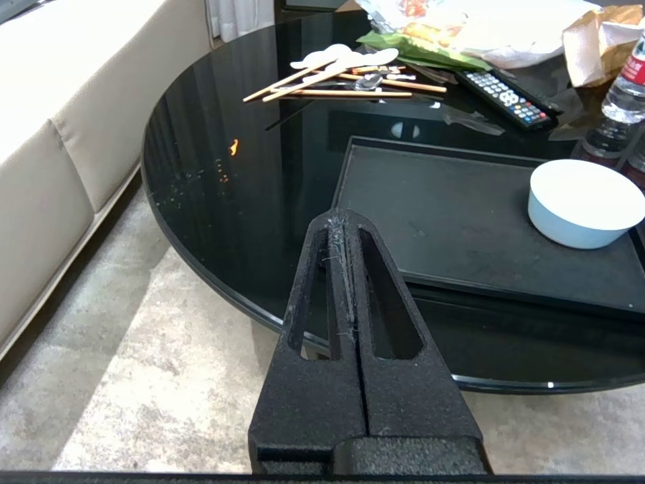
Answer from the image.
Question: Point (550, 423) or point (451, 257), which one's closer? Answer in a sentence.
Answer: Measured from the camera, the closer of point (451, 257) and point (550, 423) is point (451, 257).

Question: Camera-to-dish near (585, 204) range? Answer in a sentence.
Answer: The camera depth at the dish near (585, 204) is 53.1 centimeters.

Question: How far away from the viewer does point (523, 239) sit? Answer in a sentence.
Answer: The distance between the camera and point (523, 239) comes out to 52.4 centimeters.

Question: closer one? point (469, 308) / point (344, 160)
Answer in a sentence.
Answer: For point (469, 308) versus point (344, 160), closer to the camera is point (469, 308).

Question: Point (101, 316) is how far from the camera? Answer in a sentence.
Answer: The distance between the lens and point (101, 316) is 95.8 centimeters.

Question: How far apart are the dish near (585, 204) and point (469, 308) in real space, point to point? Answer in a sentence.
Answer: The dish near (585, 204) and point (469, 308) sit about 20.8 centimeters from each other.

